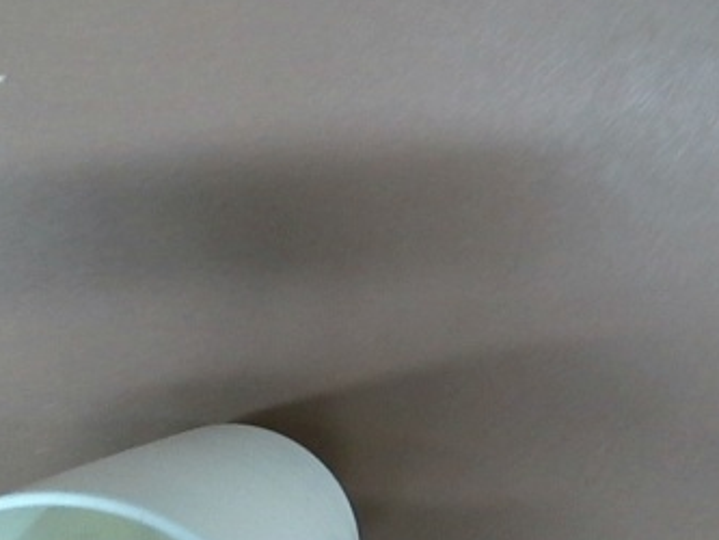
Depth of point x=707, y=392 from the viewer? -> Point x=707, y=392 sits about 18.1 centimeters away.
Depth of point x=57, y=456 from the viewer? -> It's 20.3 centimeters away.
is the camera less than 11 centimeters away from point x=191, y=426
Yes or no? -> No
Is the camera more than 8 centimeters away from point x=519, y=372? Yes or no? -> Yes
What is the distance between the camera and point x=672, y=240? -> About 17.9 centimeters.
